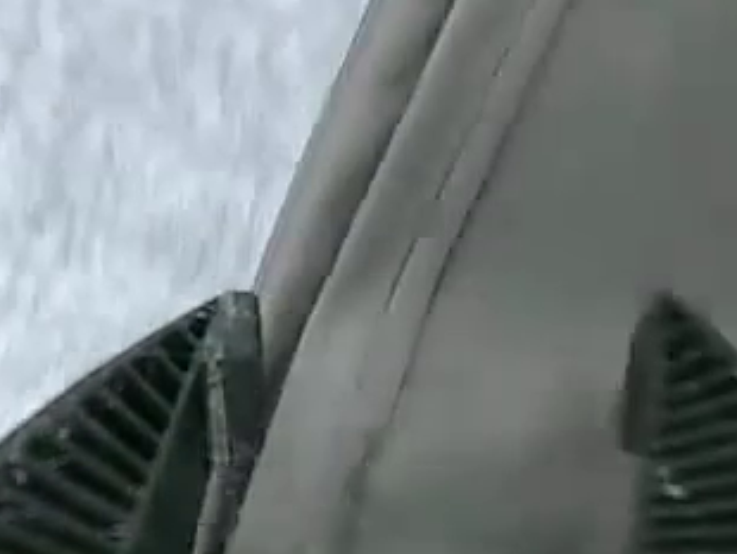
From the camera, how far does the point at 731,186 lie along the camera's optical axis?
0.538 ft

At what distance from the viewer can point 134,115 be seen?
0.527 ft

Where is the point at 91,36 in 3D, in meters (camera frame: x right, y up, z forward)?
(-0.041, 0.036, 0.156)

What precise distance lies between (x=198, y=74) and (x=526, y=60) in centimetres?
4.9

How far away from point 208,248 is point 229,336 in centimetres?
4.6

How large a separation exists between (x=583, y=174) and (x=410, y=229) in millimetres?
27

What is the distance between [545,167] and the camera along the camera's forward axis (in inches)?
6.34

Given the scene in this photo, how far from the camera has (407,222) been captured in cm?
16.2

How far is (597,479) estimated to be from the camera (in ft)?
0.567

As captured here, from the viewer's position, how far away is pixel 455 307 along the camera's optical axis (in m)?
0.166

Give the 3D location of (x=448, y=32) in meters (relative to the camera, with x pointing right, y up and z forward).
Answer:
(0.012, 0.035, 0.155)

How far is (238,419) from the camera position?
124 mm

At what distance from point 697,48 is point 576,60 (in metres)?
0.018

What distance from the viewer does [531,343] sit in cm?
16.8

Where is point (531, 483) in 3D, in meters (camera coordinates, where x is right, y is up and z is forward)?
(0.025, -0.031, 0.172)

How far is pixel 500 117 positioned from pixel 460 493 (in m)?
0.058

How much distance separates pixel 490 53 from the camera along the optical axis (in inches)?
6.15

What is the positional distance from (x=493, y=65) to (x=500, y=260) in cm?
2.9
